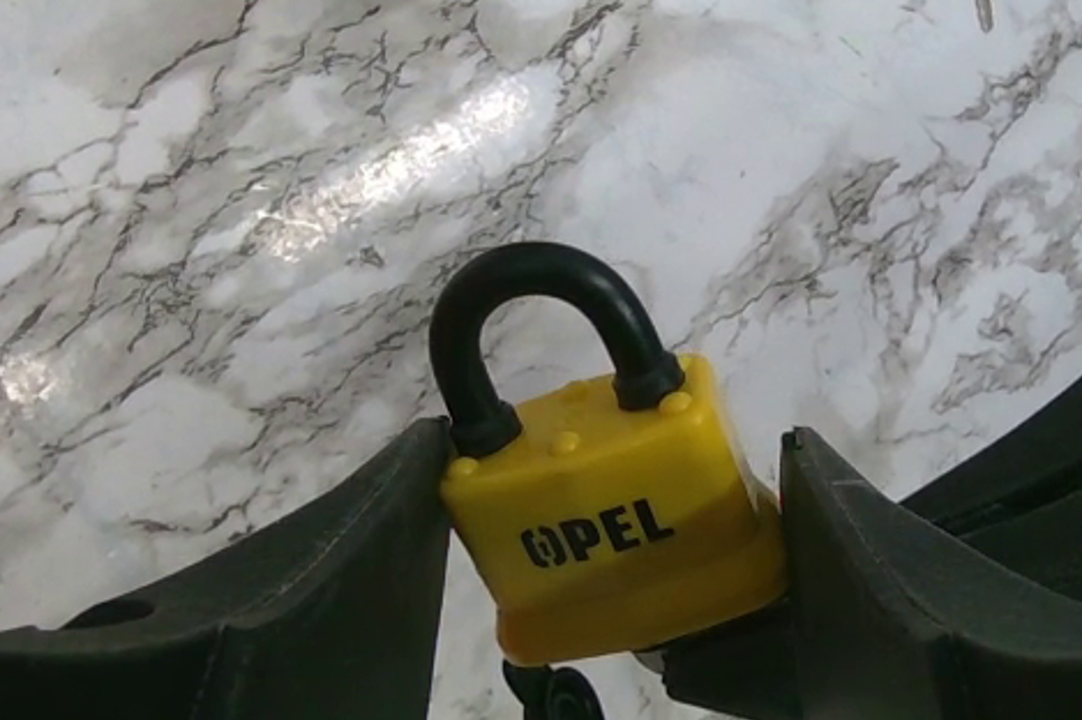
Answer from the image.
How far does the yellow padlock extend at its longest?
a. 3.6in b. 2.5in

b. 2.5in

What gripper opening do I need for the yellow padlock?
a. 1.7in b. 0.8in

a. 1.7in

What's the range from the camera to the yellow padlock?
a. 9.0in b. 27.2in c. 15.6in d. 5.2in

d. 5.2in

The yellow padlock @ (617, 522) is how far from the black shackle @ (508, 273)?
a. 0.8in b. 1.5in

b. 1.5in

Tell me the distance from the camera to the black shackle.
a. 5.0in b. 3.3in

a. 5.0in

